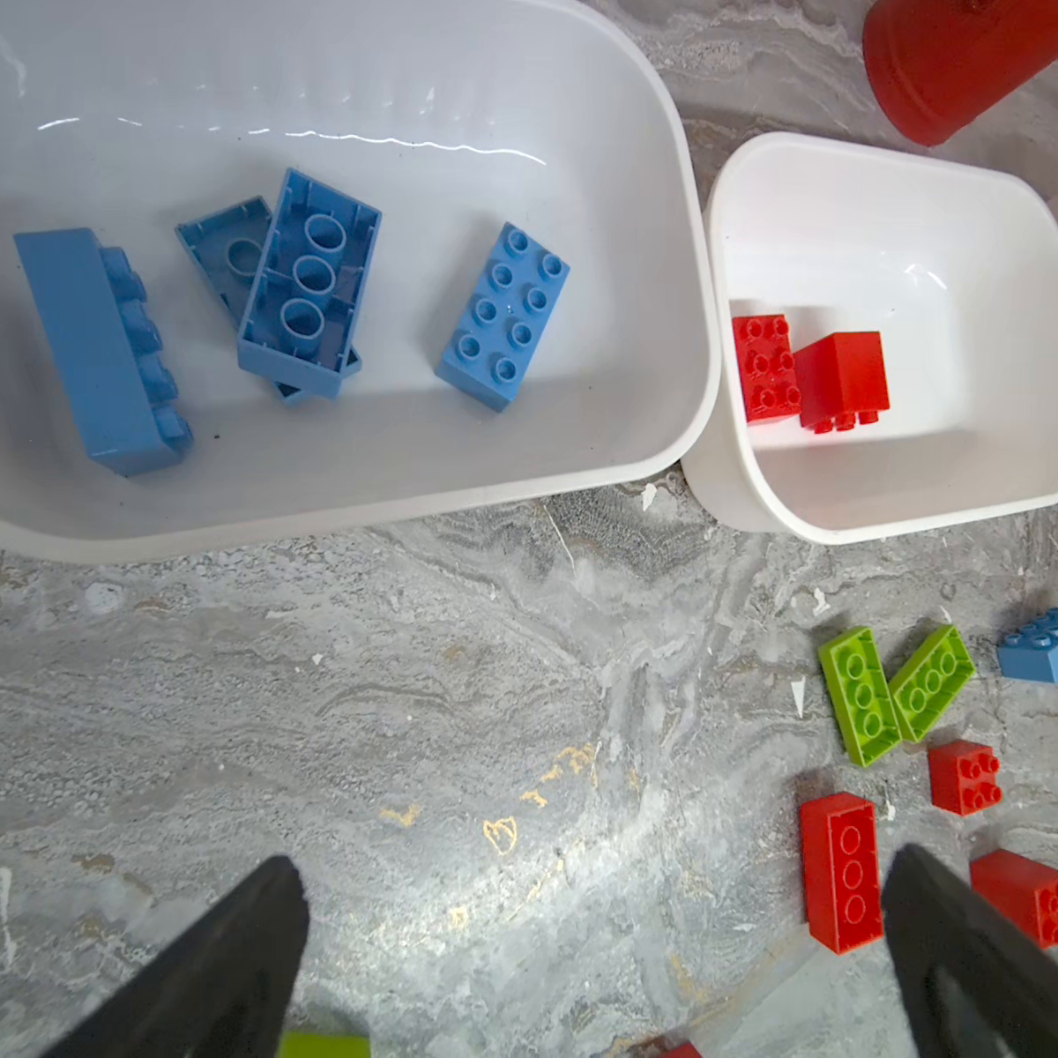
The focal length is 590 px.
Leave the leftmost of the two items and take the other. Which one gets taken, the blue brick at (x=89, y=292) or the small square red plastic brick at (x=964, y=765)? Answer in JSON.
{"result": "the small square red plastic brick"}
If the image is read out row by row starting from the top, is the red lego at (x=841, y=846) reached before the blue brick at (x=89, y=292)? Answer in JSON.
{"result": "no"}
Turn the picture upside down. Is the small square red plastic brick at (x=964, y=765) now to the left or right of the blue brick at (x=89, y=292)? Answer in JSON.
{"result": "left"}
